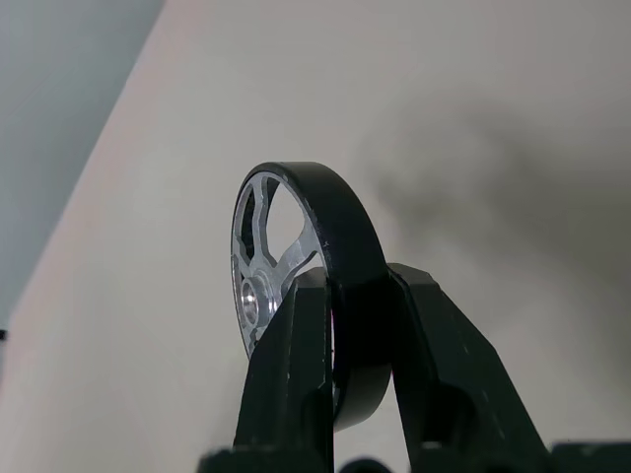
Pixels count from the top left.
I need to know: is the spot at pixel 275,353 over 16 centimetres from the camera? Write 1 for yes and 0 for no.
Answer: 0
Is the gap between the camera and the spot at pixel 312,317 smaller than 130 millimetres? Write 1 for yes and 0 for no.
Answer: 1
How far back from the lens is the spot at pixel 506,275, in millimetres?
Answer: 146 millimetres
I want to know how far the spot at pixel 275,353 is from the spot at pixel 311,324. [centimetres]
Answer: 0.8 centimetres
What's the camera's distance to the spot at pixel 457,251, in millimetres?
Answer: 164 millimetres
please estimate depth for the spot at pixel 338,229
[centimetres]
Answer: 8.8 centimetres
